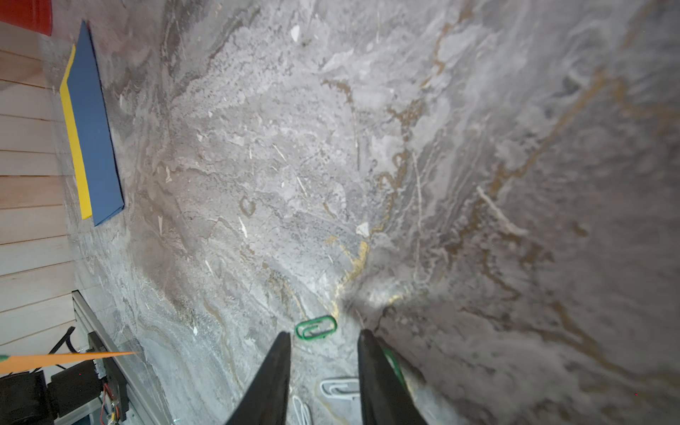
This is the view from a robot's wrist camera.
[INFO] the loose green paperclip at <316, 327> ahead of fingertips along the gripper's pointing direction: 2 centimetres
